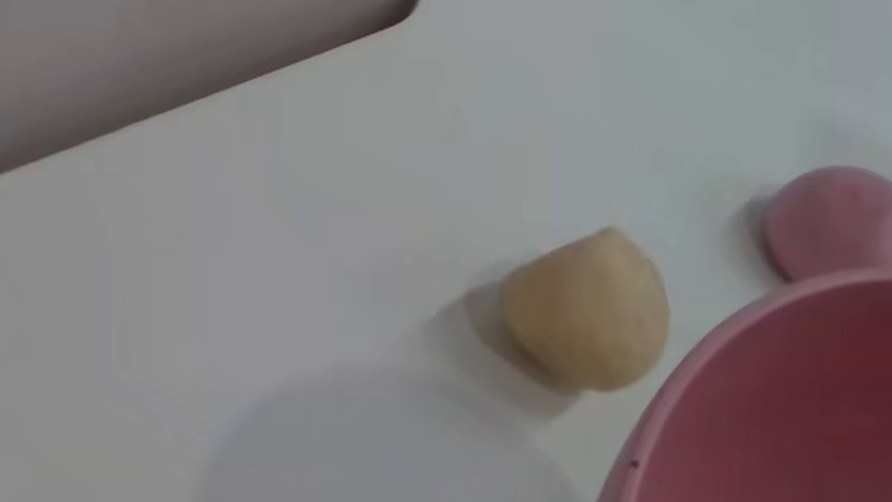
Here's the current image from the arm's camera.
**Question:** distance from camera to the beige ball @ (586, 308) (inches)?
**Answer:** 14.4 in from the camera.

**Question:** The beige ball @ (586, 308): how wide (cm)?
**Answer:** Roughly 5.5 cm.

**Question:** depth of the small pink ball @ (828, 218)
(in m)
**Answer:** About 0.456 m.

